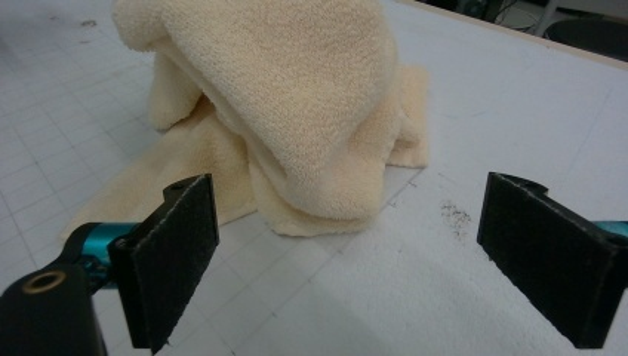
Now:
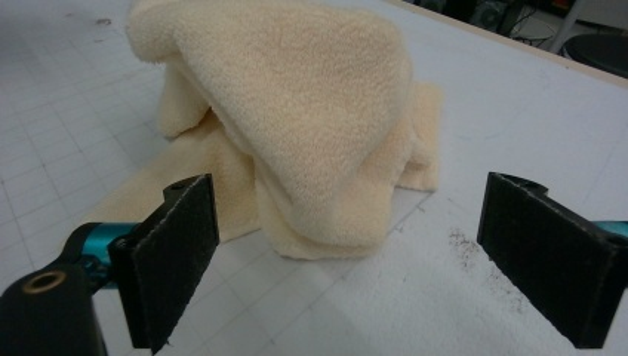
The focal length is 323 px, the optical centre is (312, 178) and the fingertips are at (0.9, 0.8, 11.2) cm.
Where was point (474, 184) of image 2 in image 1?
[463, 159]
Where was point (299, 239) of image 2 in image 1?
[295, 215]
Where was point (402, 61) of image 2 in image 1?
[385, 37]
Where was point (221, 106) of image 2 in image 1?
[211, 83]
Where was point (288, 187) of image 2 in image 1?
[280, 159]
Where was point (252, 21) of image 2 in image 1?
[238, 1]
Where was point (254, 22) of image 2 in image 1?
[239, 1]
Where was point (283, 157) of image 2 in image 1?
[275, 129]
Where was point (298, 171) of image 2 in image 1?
[290, 141]
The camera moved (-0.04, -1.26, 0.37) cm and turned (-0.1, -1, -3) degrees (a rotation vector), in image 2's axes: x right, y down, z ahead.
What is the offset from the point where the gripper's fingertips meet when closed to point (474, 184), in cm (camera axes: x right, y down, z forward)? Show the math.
In image 1: (463, 159)
Lens distortion: small
Without the rotation = (463, 159) rotated by (0.1, 1, 3) degrees = (471, 166)
Parallax in y = 166 - 184 = -18 px
Pixels from centre = 166 - 178 = -12 px
Depth = (focal length × move down - pixels from centre × move ahead) / parallax = (323 × (-1.26) - (-12) × 0.37) / (-18) = (-406.98 - (-4.44)) / (-18) = -402.54 / (-18) = 22.4 cm
Right of the camera = (x - centre x) × depth / focal length = (474 - 312) × 22.4 / 323 = 11.2 cm
Down from the camera = (y - centre y) × depth / focal length = (184 - 178) × 22.4 / 323 = 0.4 cm
From the fingertips = (right, down, depth) - fingertips = (11.2, 0.4, 22.4) - (0.9, 0.8, 11.2) = (10.3, -0.4, 11.2) cm
Would the fingertips close on that exact spot? no
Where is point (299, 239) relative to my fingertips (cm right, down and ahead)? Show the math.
In image 1: (295, 215)
Lens distortion: small
Without the rotation = (295, 215) rotated by (0.1, 1, 3) degrees = (299, 214)
Parallax in y = 214 - 239 = -25 px
Pixels from centre = 214 - 178 = 36 px
Depth = (focal length × move down - pixels from centre × move ahead) / parallax = (323 × (-1.26) - 36 × 0.37) / (-25) = (-406.98 - 13.32) / (-25) = -420.3 / (-25) = 16.8 cm
Right of the camera = (x - centre x) × depth / focal length = (299 - 312) × 16.8 / 323 = -0.7 cm
Down from the camera = (y - centre y) × depth / focal length = (239 - 178) × 16.8 / 323 = 3.2 cm
From the fingertips = (right, down, depth) - fingertips = (-0.7, 3.2, 16.8) - (0.9, 0.8, 11.2) = (-1.6, 2.4, 5.6) cm
Would the fingertips close on that exact spot? no
